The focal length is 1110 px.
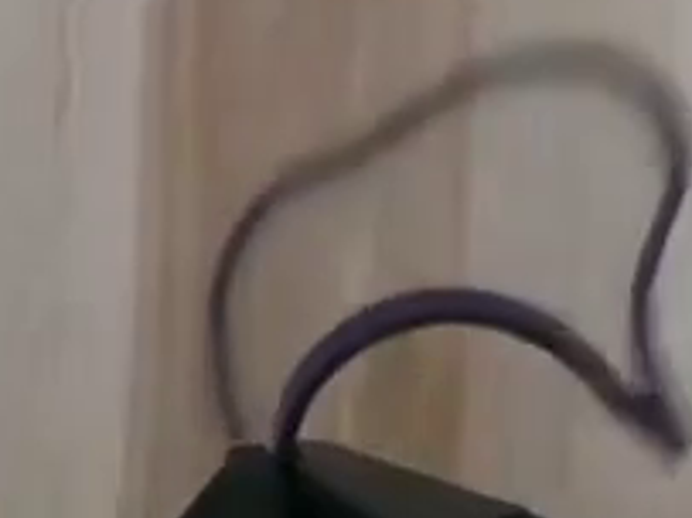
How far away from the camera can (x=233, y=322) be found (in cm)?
17.1

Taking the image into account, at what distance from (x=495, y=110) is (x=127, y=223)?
2.34 inches

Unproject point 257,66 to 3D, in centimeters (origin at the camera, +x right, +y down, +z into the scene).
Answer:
(-1.5, -3.1, 17.7)

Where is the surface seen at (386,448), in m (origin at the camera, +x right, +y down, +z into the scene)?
(0.005, 0.028, 0.167)

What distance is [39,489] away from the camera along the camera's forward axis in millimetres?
169

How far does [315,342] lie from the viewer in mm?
170

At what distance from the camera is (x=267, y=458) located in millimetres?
99

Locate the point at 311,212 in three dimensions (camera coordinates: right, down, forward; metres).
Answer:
(-0.006, -0.007, 0.173)

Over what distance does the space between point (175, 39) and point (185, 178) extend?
0.02 m

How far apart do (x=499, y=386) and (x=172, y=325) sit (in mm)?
50

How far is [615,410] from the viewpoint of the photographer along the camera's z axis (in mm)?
166

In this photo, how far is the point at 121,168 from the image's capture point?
0.18m

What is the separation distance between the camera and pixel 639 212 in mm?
170

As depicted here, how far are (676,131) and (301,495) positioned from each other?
0.10 metres

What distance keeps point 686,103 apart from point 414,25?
0.137 ft

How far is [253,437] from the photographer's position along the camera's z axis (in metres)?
0.17

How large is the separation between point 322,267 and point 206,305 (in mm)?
19

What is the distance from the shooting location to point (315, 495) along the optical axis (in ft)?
0.30
